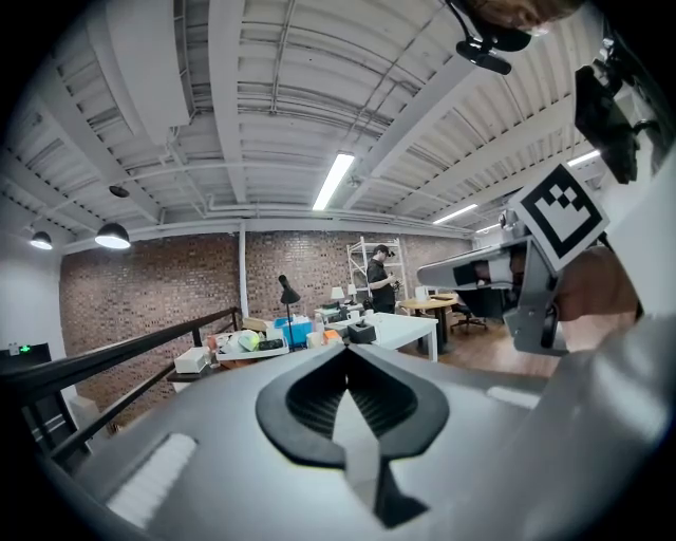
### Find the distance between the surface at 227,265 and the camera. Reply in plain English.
From where the picture was taken, the surface at 227,265 is about 2.53 meters away.

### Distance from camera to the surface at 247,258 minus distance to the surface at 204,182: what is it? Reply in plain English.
Behind the surface at 204,182, at a greater camera distance, sits the surface at 247,258, by 0.81 meters.

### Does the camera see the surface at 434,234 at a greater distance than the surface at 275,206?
Yes

